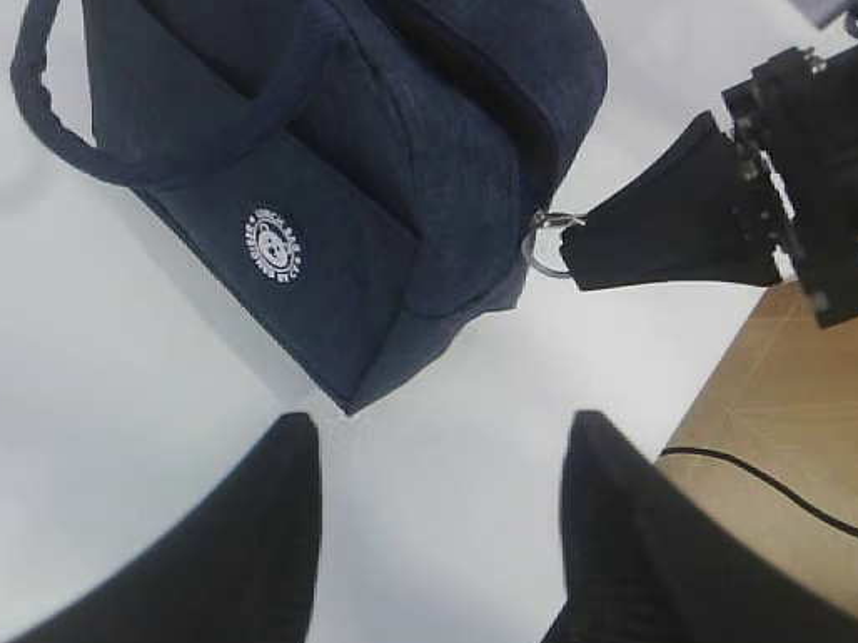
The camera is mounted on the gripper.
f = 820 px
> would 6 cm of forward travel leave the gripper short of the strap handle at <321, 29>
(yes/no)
Yes.
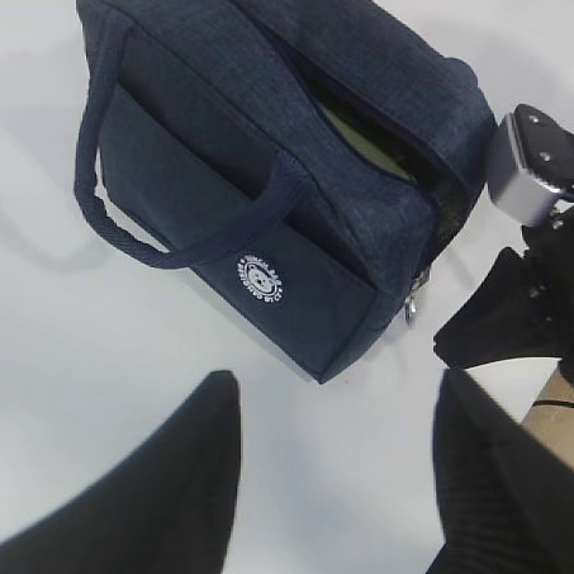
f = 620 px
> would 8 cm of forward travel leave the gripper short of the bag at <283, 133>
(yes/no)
Yes.
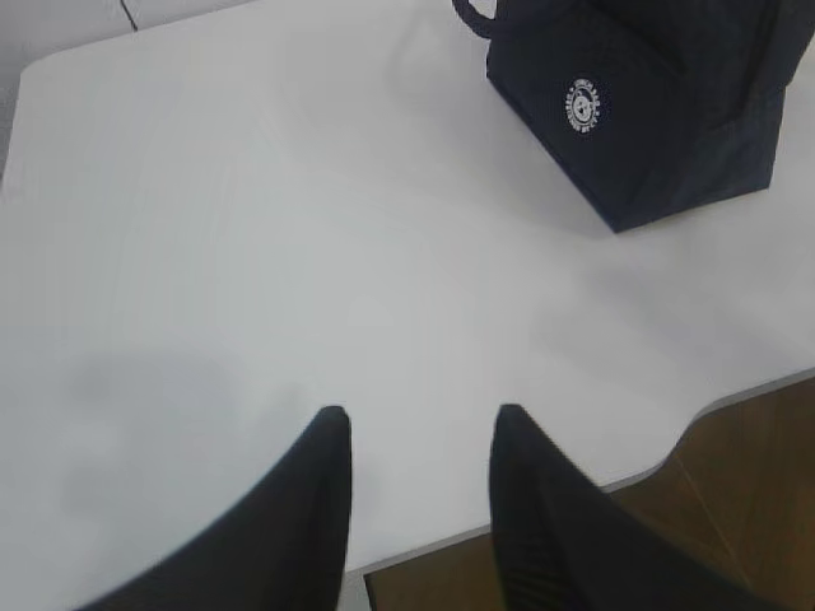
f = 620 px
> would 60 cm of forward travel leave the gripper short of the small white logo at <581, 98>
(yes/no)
No.
